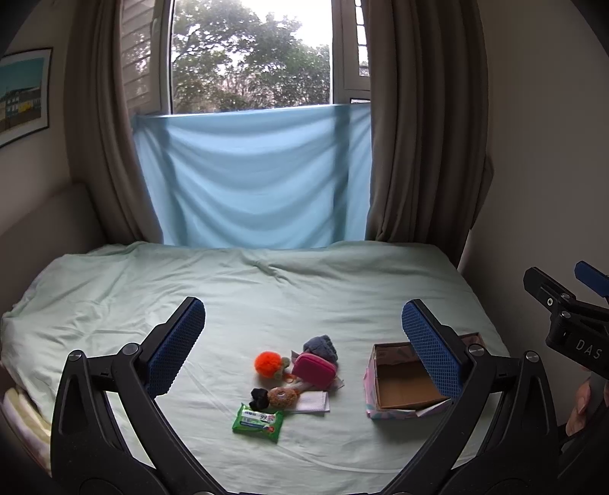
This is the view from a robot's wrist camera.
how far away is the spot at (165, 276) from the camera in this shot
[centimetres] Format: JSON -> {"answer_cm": 78.1}
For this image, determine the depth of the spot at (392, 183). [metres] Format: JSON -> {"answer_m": 0.826}
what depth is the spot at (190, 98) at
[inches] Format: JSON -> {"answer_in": 36.0}
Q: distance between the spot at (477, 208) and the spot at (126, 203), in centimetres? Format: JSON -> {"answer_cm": 161.1}
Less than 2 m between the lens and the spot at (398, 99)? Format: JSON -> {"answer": true}
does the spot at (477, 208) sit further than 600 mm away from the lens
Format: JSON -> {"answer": true}
